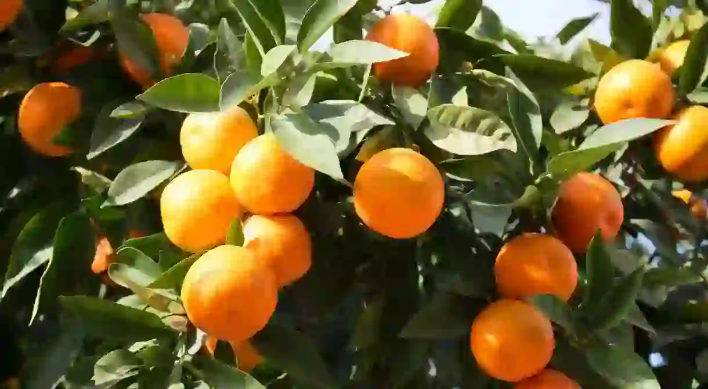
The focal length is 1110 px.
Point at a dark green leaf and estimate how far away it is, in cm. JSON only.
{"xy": [115, 320], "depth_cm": 87.1}
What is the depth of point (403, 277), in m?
0.94
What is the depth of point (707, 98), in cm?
103.5
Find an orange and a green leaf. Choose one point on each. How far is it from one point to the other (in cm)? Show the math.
Orange: pixel (229, 293), depth ≈ 80.6 cm
Green leaf: pixel (602, 144), depth ≈ 82.5 cm
Difference across the image ≈ 29.7 cm
Depth difference = 82.5 - 80.6 = 1.9 cm
Distance = √(difference across the image² + depth difference²) = √(29.7² + 1.9²) = 29.8 cm
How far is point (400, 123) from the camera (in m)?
0.89
